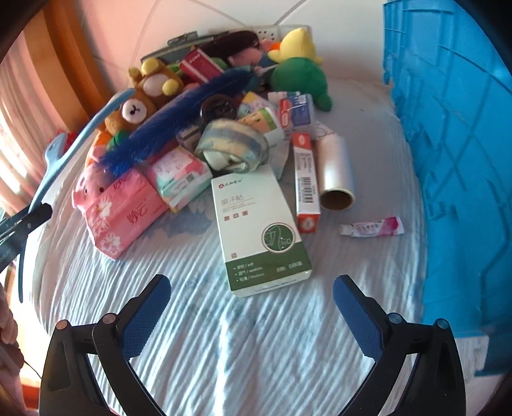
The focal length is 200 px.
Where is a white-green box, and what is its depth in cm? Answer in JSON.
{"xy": [264, 252], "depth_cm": 17.9}
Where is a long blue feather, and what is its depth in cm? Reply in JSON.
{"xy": [180, 113], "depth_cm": 25.5}
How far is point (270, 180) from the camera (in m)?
0.219
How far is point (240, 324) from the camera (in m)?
0.173
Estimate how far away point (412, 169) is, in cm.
24.3
